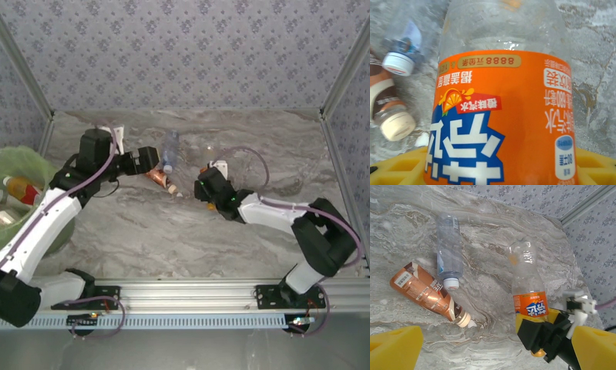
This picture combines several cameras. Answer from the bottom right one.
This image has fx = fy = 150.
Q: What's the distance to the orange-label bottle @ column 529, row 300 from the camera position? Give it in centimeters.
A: 29.8 centimeters
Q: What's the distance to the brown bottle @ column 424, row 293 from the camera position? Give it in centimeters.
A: 26.6 centimeters
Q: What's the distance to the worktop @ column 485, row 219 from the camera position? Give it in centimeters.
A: 49.6 centimeters
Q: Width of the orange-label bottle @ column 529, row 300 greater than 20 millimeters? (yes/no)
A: yes
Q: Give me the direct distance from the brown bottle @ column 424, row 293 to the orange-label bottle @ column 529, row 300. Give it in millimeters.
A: 198 millimeters
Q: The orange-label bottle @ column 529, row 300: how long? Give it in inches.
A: 2.7 inches
